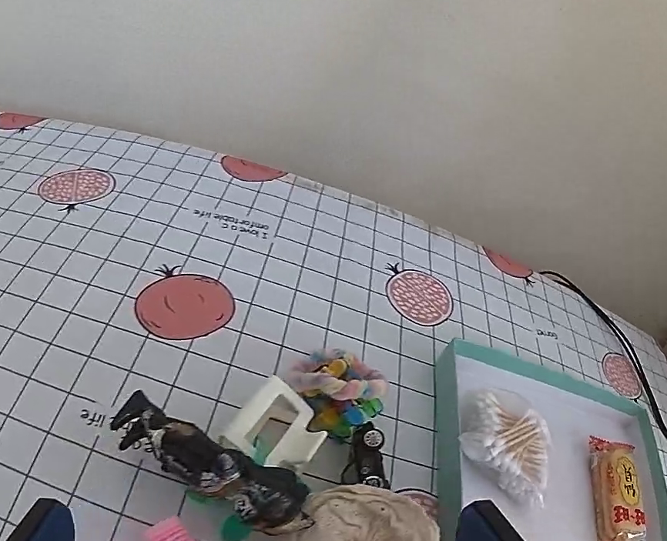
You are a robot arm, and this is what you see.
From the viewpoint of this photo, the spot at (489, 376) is 35 cm away.
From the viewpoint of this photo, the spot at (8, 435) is 21 cm away.
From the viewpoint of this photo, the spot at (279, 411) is 25 cm away.
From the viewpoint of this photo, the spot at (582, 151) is 50 cm away.
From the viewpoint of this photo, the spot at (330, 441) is 28 cm away.
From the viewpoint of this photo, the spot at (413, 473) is 28 cm away.
